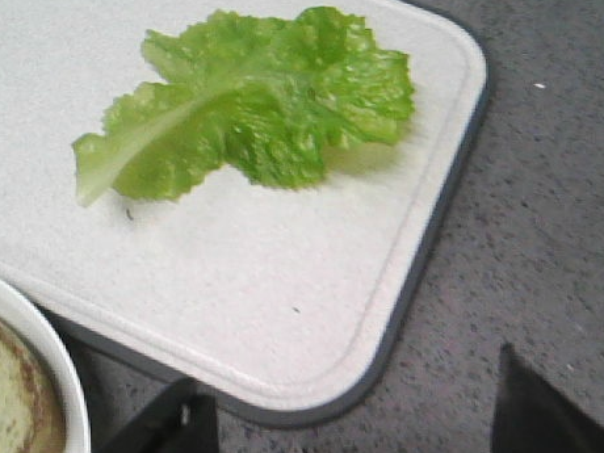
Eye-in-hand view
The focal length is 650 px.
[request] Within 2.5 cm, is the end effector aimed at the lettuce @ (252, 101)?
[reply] No
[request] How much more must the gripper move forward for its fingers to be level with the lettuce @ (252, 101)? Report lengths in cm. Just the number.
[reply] 20.2
